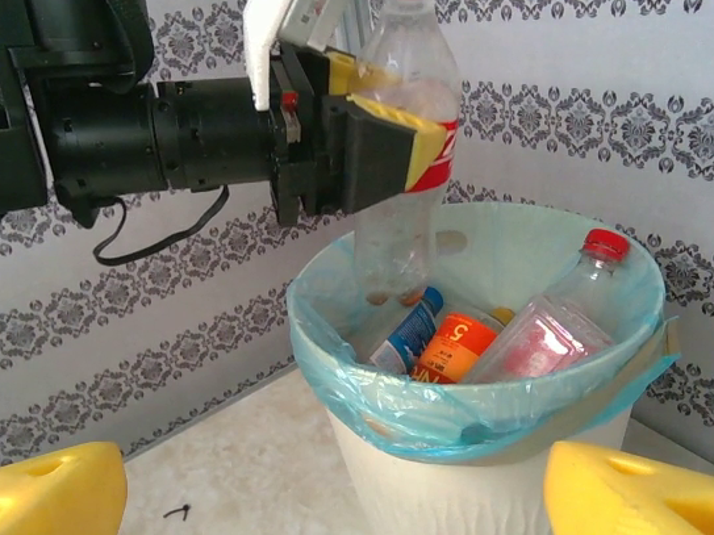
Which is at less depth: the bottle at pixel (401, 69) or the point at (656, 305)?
The bottle at pixel (401, 69)
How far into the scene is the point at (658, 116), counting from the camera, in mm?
475 mm
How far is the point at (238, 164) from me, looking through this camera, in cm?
26.6 cm
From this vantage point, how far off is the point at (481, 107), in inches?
24.7 in
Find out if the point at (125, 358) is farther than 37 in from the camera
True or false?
False
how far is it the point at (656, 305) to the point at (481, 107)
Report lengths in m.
0.368 m
